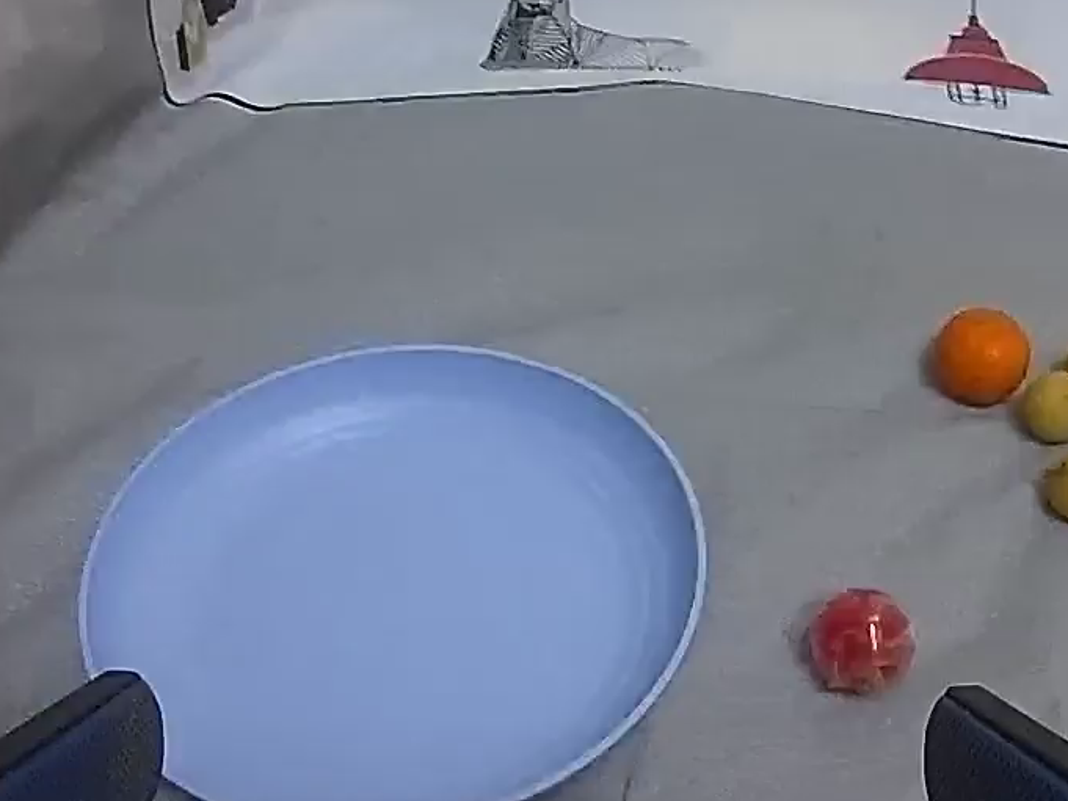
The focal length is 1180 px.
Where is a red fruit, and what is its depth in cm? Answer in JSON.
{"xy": [858, 648], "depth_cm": 33.1}
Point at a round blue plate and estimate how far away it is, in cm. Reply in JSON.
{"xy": [397, 583], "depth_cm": 38.1}
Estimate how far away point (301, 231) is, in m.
0.55
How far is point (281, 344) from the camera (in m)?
0.48
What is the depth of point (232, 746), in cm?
33.8
